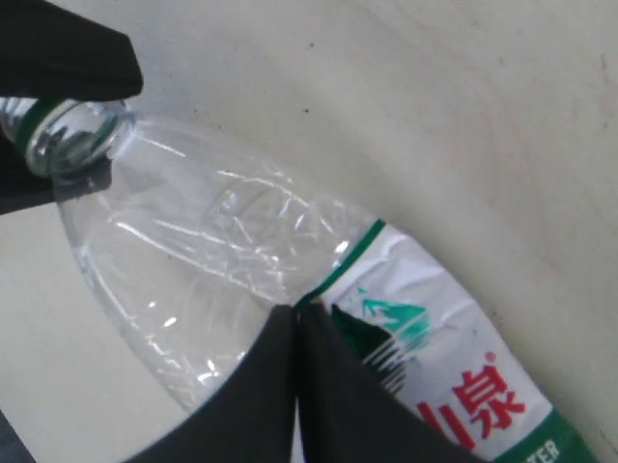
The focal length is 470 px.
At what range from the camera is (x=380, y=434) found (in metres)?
0.07

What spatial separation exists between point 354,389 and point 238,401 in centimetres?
1.9

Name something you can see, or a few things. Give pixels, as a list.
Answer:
- bottle (213, 251)

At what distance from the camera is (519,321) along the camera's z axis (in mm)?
105

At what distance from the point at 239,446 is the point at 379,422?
0.02 m

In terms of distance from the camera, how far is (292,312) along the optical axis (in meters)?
0.11

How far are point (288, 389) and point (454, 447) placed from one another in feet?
0.10

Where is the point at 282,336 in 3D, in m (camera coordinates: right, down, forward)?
(-0.005, 0.026, 0.097)

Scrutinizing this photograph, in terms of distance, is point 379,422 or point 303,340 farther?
point 303,340

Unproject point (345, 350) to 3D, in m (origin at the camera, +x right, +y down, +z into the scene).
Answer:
(0.007, 0.027, 0.092)

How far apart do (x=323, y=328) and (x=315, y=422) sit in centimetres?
2.7

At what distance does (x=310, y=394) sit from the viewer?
0.271 feet

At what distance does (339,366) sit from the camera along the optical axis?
0.282ft

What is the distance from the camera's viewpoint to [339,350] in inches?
3.61

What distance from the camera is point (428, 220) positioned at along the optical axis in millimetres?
108

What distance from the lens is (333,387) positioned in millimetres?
79
